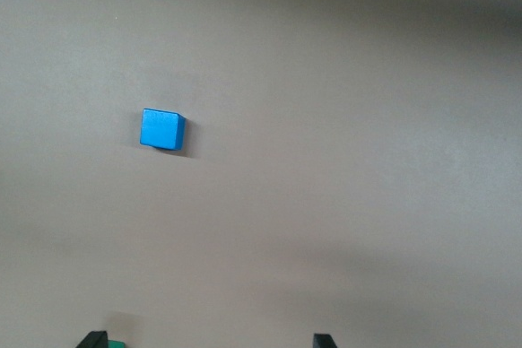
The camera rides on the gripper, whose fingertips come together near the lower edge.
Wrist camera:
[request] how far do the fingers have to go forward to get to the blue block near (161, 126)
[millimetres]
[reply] Estimated 330mm.
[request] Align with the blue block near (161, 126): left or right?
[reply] From what I can see, left.
